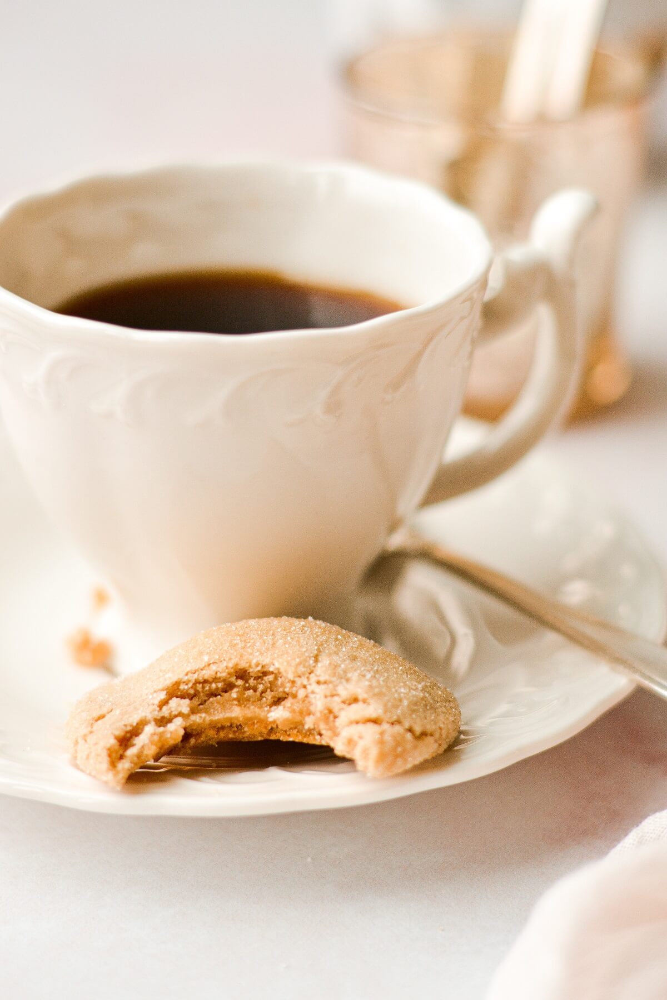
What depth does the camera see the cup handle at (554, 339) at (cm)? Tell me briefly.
32.5cm, roughly.
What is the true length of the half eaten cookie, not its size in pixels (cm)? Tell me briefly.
5.8cm or so.
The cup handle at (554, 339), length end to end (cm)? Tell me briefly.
It comes to about 6.0cm.
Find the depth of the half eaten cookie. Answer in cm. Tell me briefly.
26.2cm or so.
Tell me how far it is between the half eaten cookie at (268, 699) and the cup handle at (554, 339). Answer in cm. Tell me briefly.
~10.3cm
